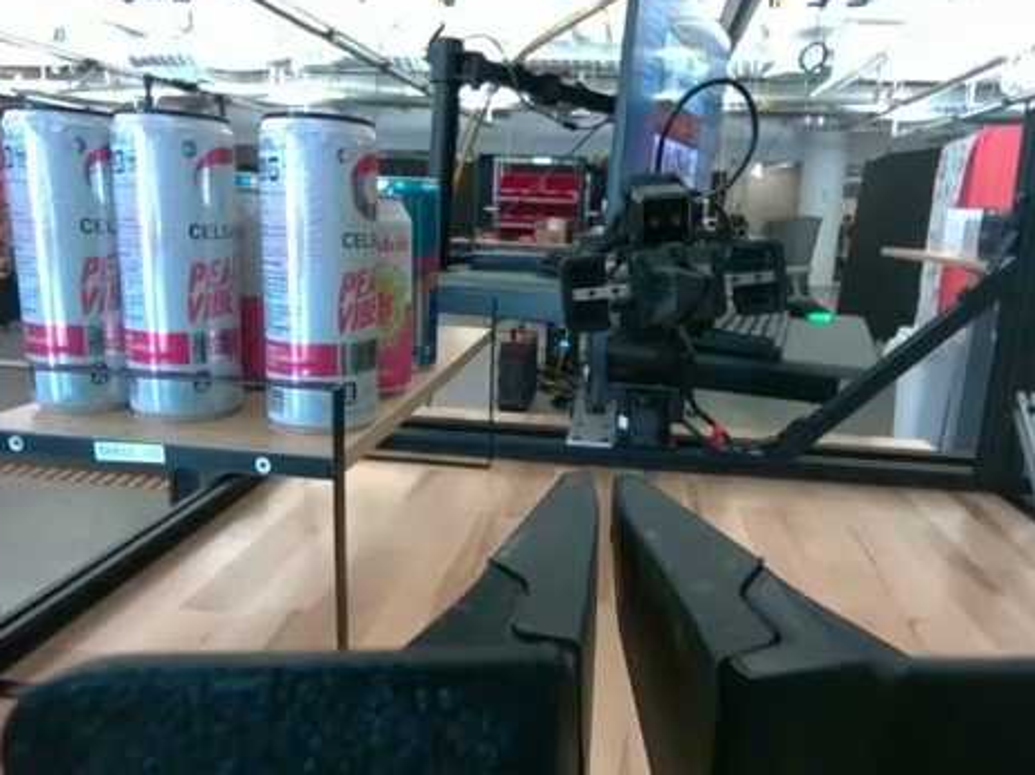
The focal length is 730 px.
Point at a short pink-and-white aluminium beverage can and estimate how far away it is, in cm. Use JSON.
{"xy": [316, 146], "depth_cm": 33.4}
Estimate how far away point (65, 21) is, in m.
4.234
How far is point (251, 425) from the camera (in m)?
0.372
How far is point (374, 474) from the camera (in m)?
0.718
